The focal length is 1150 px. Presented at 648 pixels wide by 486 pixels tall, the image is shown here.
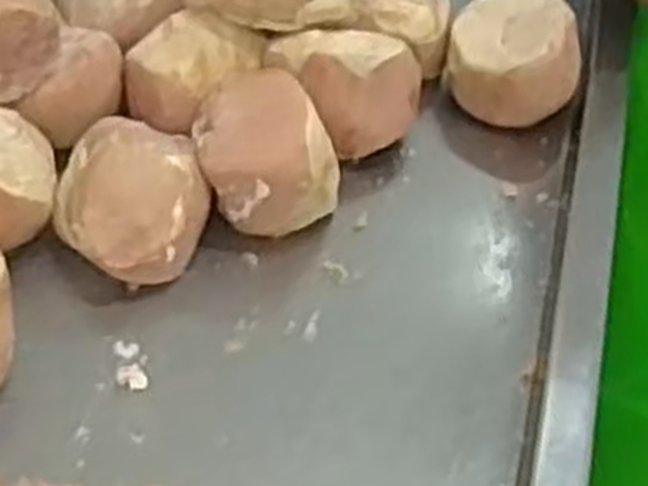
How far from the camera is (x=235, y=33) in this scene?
3.336 feet

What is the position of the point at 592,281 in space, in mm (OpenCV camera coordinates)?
(204, 29, 872)

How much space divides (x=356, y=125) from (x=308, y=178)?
0.342 feet

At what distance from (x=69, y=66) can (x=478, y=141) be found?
1.199 feet

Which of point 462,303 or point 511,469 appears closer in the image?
point 511,469

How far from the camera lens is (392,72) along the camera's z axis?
3.267 ft

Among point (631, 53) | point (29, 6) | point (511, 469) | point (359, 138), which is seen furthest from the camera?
point (631, 53)

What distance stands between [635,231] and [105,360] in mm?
653

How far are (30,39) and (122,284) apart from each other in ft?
0.68

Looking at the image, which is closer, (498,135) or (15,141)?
(15,141)

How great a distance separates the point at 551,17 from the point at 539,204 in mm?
173

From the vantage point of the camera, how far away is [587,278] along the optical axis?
0.87 meters

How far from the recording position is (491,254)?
0.94 m

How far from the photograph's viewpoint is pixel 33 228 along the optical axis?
89.8 centimetres

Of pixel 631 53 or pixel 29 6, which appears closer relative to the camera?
pixel 29 6

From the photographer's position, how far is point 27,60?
0.92 m

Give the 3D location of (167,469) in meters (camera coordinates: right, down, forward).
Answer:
(-0.108, 0.156, 0.788)

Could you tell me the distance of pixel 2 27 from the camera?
2.878 ft

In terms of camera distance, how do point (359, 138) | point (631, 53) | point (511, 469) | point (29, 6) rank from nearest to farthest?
point (511, 469), point (29, 6), point (359, 138), point (631, 53)

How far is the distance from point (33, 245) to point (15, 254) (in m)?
0.02

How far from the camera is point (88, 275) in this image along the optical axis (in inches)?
35.91

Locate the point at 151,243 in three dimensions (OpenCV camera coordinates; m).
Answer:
(-0.132, 0.000, 0.872)

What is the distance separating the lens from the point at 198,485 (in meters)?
0.78
